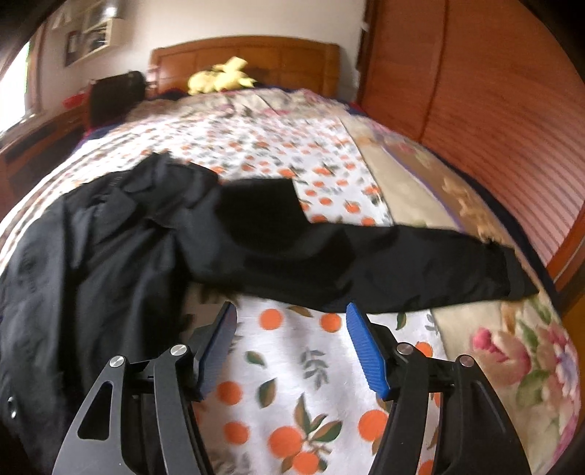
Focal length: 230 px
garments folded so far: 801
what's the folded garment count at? It's at 801 garments.
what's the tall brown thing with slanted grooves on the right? It looks like a wooden wardrobe or cabinet.
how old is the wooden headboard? Can't tell the headboard's age from a photo.
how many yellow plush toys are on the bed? just one
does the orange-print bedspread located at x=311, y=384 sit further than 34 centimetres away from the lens no
